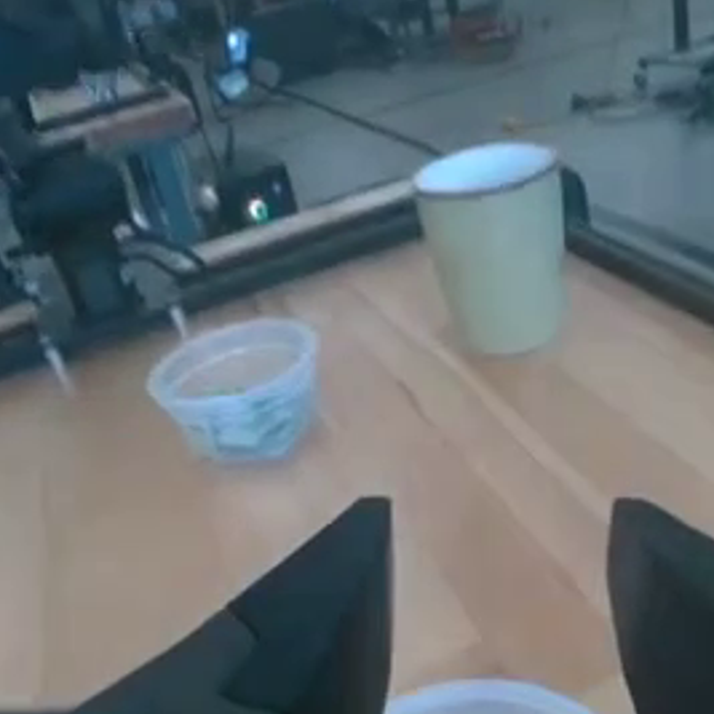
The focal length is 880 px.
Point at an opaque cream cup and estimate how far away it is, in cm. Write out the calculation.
Position in the image: (496, 247)
Edges: (476, 145), (543, 345)
Apparent size = √((543 − 476)² + (345 − 145)²) = 211 px
Physical size ≈ 13.7 cm
Depth = focal length × physical size / apparent size = 880 × 13.7 / 211 = 57.1 cm
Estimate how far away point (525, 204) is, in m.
0.517
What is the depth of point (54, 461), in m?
0.583
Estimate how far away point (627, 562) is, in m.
0.095
